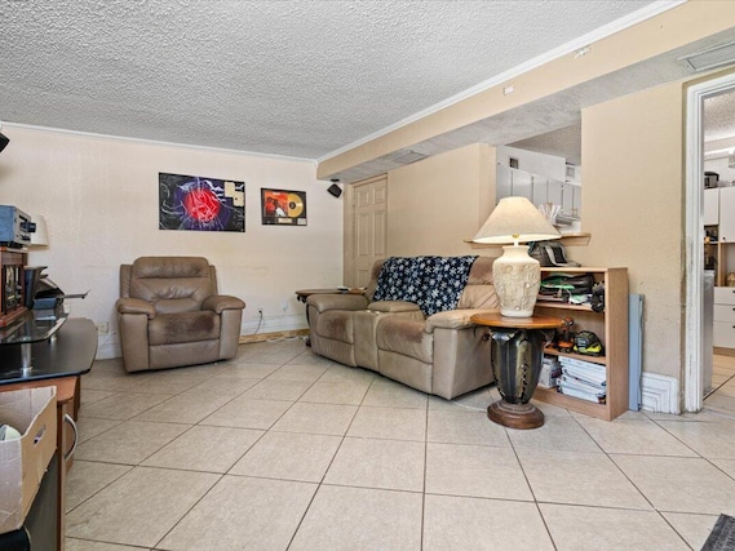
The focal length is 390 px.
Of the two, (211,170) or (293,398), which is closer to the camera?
(293,398)

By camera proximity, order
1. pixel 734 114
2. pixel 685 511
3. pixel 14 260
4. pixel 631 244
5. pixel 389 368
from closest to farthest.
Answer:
pixel 685 511 → pixel 14 260 → pixel 631 244 → pixel 389 368 → pixel 734 114

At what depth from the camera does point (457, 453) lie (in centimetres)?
189

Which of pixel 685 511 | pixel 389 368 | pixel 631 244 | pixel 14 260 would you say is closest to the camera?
pixel 685 511

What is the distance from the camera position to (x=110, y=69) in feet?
8.68

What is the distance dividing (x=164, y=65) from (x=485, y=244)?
2771 mm

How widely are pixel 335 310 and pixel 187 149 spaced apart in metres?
2.50

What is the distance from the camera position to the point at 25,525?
68 centimetres

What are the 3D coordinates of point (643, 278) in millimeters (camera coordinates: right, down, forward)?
(1762, 17, 2422)

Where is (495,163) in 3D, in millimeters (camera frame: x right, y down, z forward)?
(1206, -1057, 3619)

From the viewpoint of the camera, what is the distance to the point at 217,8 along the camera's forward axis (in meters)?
2.04

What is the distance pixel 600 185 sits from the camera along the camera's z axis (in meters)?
2.61

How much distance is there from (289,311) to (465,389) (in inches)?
115

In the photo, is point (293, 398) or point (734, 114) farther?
point (734, 114)

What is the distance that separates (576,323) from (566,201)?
2510 millimetres

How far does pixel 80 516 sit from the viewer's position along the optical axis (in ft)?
4.80

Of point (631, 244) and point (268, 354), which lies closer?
point (631, 244)

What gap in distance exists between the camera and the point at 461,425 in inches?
87.6

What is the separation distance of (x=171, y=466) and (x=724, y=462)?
2.55m

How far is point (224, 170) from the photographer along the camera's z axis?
4.53m

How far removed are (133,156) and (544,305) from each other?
4.19m

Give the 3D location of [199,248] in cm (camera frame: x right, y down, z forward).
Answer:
(-189, -31, 443)

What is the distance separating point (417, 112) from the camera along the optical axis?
11.1ft
